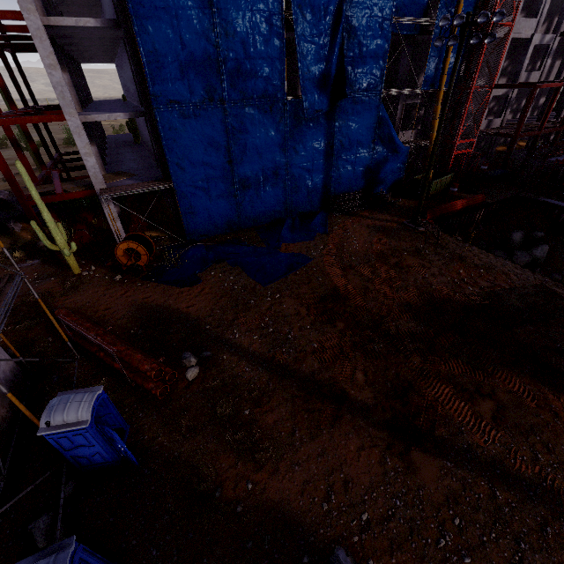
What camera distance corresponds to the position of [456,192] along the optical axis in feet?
84.2

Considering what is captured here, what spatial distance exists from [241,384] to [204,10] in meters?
17.8

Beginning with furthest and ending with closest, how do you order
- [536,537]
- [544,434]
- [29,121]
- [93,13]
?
[93,13] > [29,121] > [544,434] > [536,537]

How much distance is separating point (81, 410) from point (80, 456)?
1.70 metres

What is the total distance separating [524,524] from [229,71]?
21.7 m

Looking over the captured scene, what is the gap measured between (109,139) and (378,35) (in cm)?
3219

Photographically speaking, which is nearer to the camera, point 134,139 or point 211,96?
point 211,96

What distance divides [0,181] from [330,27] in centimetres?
4199

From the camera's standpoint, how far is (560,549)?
255 inches

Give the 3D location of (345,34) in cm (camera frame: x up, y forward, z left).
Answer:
(1539, 1756, -398)

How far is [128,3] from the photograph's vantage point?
12.8 meters

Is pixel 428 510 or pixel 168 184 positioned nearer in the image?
pixel 428 510

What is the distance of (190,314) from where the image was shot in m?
13.6

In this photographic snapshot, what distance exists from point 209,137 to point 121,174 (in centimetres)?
756

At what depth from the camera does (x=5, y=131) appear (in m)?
17.1

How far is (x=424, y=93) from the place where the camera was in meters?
22.4

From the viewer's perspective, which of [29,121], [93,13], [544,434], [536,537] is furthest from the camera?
[93,13]

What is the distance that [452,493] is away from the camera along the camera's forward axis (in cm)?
740

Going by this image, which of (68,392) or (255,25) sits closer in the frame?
(68,392)

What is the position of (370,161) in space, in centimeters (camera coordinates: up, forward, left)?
(997, 2338, -734)

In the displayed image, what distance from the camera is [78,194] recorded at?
17000 millimetres

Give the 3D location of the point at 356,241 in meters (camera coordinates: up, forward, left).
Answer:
(2.77, 19.05, -5.03)

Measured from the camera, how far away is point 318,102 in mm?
18469
